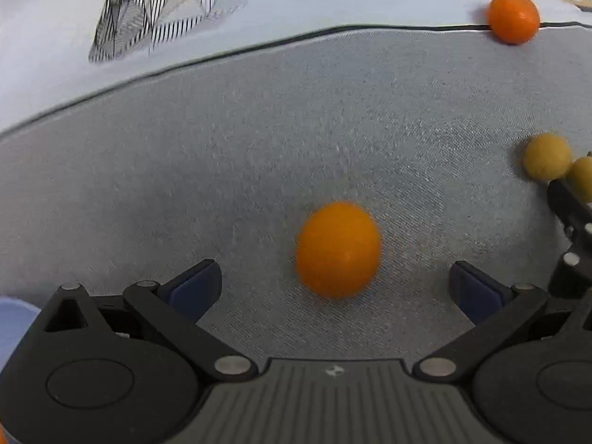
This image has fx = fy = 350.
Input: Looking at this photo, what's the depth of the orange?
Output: Around 130 millimeters.
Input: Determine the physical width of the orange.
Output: Around 35 millimeters.
